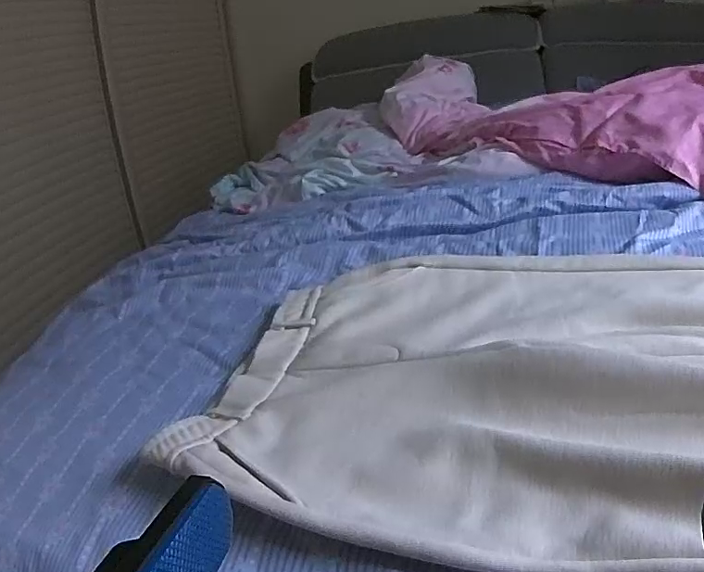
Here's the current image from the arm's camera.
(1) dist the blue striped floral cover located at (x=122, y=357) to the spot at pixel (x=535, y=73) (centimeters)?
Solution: Taking depth into account, the blue striped floral cover located at (x=122, y=357) and the spot at pixel (x=535, y=73) are 174.8 centimetres apart.
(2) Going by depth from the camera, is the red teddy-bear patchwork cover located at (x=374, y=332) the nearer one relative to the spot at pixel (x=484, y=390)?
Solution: This photo doesn't show any red teddy-bear patchwork cover.
